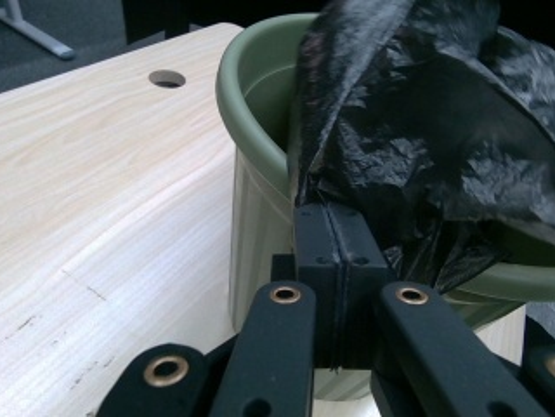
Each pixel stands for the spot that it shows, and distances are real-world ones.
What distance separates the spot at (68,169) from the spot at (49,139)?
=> 0.05 meters.
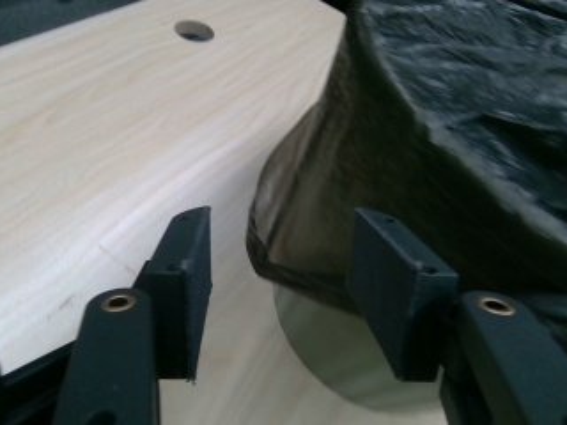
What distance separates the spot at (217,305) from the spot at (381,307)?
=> 0.20 meters.
